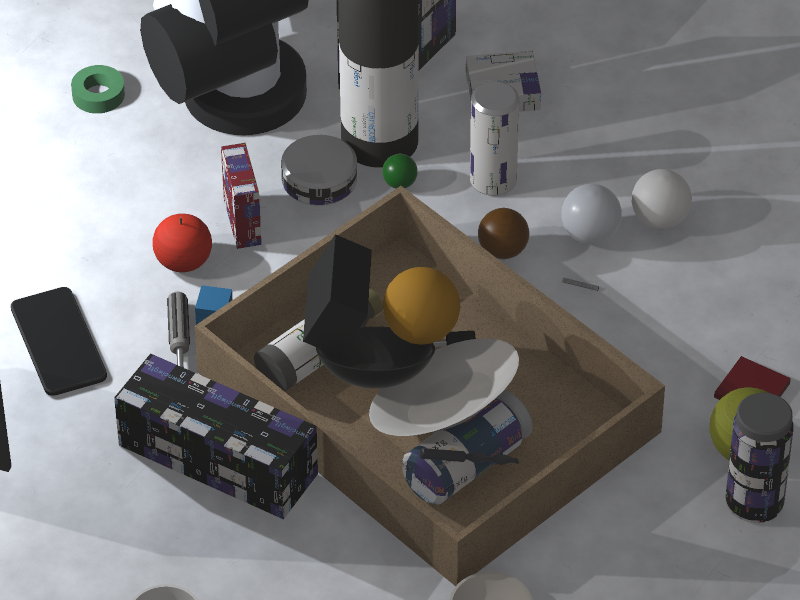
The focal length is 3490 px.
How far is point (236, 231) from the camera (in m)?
3.846
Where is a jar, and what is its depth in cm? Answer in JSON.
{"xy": [468, 437], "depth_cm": 360.0}
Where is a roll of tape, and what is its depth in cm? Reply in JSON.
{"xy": [96, 79], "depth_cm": 403.6}
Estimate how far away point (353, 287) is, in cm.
365.7
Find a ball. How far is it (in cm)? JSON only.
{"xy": [503, 233], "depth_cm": 381.5}
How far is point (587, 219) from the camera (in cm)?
382.4
